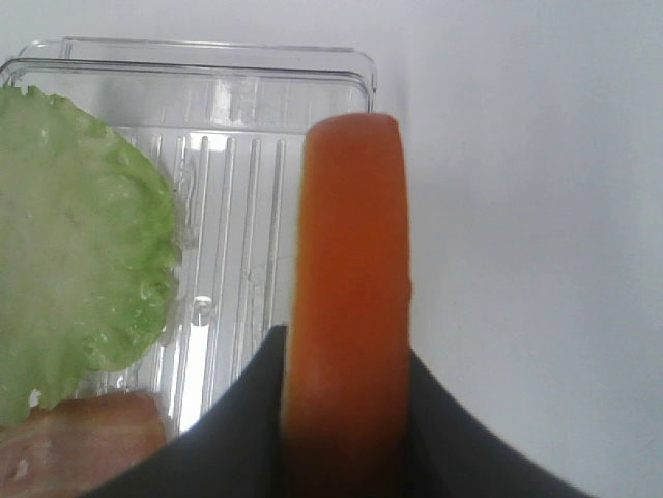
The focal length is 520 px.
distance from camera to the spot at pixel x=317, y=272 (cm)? 8 centimetres
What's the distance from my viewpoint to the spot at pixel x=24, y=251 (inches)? 7 inches
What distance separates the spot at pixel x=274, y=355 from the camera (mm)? 100 millimetres
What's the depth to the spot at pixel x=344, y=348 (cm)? 8 centimetres
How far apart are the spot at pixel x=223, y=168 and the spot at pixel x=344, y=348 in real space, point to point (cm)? 16 centimetres
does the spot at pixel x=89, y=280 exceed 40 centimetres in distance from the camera No
